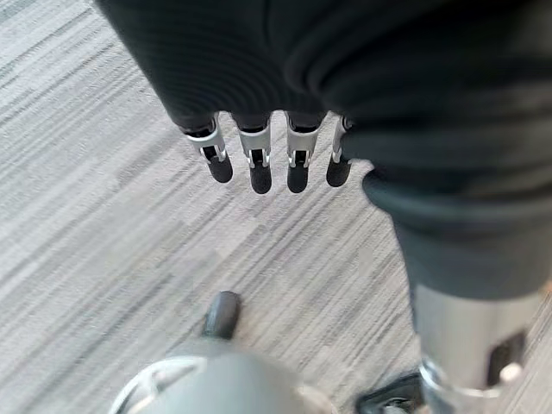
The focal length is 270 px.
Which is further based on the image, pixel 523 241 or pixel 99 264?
pixel 99 264

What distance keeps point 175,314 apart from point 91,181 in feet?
1.04

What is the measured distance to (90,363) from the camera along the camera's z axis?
50.5cm

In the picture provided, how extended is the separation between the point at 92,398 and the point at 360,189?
65.8 centimetres

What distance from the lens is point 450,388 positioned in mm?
96

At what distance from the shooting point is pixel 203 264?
0.55 metres

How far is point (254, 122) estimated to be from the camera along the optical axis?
0.371 ft

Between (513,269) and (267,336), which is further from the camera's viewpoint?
(267,336)

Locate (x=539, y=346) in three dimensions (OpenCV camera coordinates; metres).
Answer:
(0.592, 0.285, 0.615)

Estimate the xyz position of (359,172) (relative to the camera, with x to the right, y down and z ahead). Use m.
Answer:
(0.166, -0.109, 0.582)

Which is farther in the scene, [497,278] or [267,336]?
[267,336]

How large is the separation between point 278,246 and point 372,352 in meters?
0.28

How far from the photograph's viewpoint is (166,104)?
0.09 m

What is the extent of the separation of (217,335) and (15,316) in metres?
0.37

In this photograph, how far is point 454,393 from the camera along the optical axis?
97 millimetres

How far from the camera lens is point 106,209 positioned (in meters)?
0.55

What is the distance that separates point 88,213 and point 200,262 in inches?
9.60

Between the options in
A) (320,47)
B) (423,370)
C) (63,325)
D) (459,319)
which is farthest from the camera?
(63,325)

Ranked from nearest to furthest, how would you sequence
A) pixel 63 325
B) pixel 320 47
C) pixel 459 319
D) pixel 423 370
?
pixel 320 47 → pixel 459 319 → pixel 423 370 → pixel 63 325

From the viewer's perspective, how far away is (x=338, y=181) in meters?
0.17

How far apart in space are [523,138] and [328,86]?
0.04 metres

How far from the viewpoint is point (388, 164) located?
65 mm

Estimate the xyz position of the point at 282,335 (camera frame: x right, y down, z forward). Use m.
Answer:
(0.001, 0.221, 0.527)
